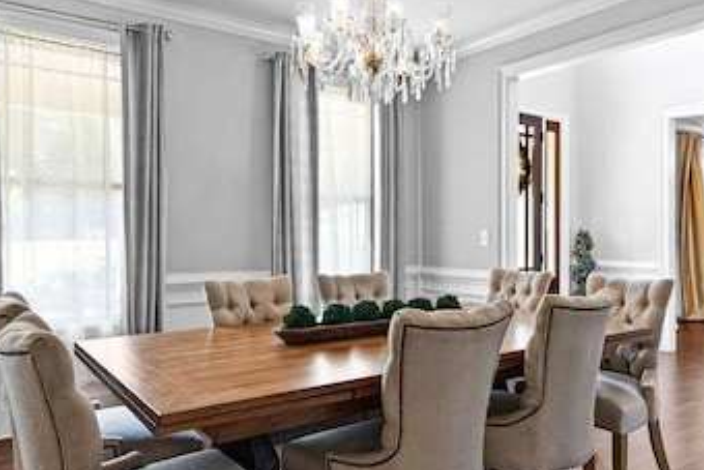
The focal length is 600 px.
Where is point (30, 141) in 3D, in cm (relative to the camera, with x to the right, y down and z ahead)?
(-193, -56, 371)

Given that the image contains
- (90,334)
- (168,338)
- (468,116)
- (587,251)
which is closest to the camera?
(168,338)

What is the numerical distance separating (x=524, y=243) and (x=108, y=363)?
4938mm

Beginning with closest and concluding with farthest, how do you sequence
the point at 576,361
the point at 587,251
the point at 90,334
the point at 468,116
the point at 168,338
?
the point at 576,361, the point at 168,338, the point at 90,334, the point at 468,116, the point at 587,251

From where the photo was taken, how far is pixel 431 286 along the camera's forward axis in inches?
211

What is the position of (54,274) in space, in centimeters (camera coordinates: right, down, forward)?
(-182, 24, 378)

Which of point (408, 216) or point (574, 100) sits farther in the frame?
point (574, 100)

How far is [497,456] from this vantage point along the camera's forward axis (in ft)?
7.22

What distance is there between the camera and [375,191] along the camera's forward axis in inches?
204

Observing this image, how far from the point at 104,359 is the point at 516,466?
1.57m

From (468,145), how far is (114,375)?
3.63m

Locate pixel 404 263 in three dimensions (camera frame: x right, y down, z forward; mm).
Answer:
(477, 255, 5354)

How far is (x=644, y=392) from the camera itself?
272 cm

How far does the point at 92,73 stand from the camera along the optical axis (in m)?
3.92

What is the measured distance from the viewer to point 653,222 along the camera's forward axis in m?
6.10

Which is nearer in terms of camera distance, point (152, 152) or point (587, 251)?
point (152, 152)

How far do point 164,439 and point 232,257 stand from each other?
85.9 inches

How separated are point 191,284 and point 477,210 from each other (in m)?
2.31

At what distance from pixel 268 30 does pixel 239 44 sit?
0.25m

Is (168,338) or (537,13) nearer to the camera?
(168,338)

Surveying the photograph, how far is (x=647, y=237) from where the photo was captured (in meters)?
6.16

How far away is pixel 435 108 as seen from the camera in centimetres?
530

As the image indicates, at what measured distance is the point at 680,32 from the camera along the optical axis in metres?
3.51
